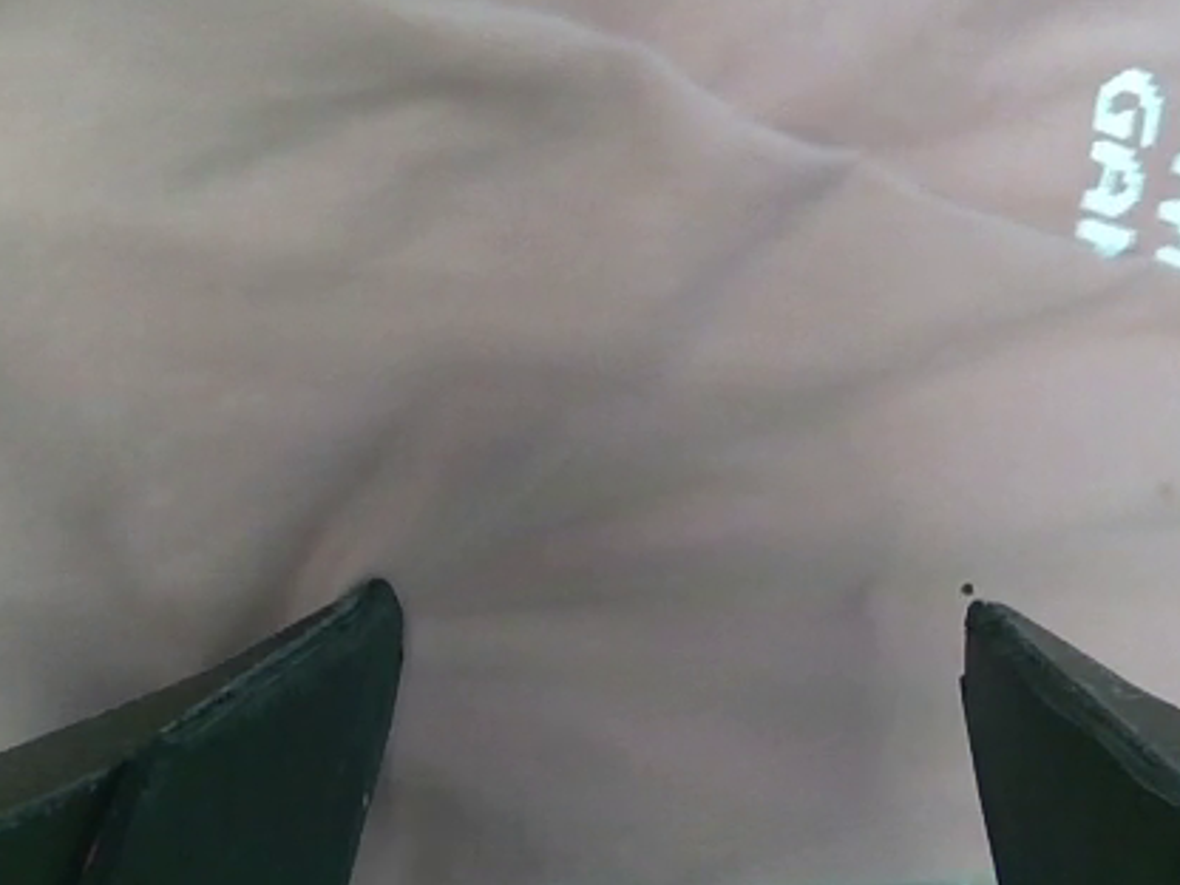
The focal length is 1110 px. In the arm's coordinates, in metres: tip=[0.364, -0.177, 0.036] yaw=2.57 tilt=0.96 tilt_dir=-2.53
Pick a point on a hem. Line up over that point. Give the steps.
Hem: pixel (668, 767)
Going straight down, the gripper lands at: (610, 601)
Gap right in the image ~ 0.011 m
Gap up in the image ~ -0.027 m
Image right, in the arm's axes = (cos(yaw), sin(yaw)) = (cos(2.57), sin(2.57)) = (-0.841, 0.541)
Image up, in the arm's axes = (-sin(yaw), cos(yaw)) = (-0.541, -0.841)
Move = gap right * image right + gap up * image up = 0.011 * (-0.841, 0.541) + (-0.027) * (-0.541, -0.841) = (0.005, 0.029) m
Target = tip + move = (0.364, -0.177) + (0.005, 0.029) = (0.369, -0.148) m
Length of the move = sqrt(0.005**2 + 0.029**2) = 0.029 m
Lined up before the move (within 0.02 m)? 0.029 >= 0.02, so no
